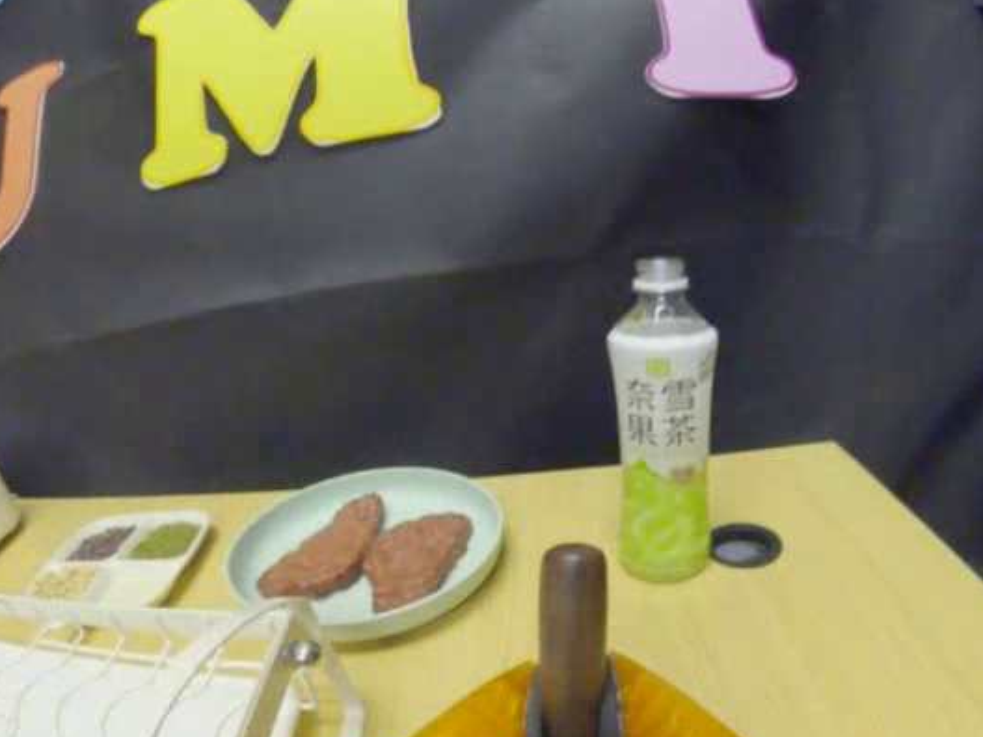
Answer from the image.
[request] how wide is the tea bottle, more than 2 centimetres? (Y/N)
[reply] Y
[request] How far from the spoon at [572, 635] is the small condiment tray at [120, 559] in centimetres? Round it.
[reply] 47 centimetres
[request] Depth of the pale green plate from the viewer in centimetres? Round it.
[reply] 44 centimetres
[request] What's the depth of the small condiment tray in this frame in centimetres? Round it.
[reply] 39 centimetres
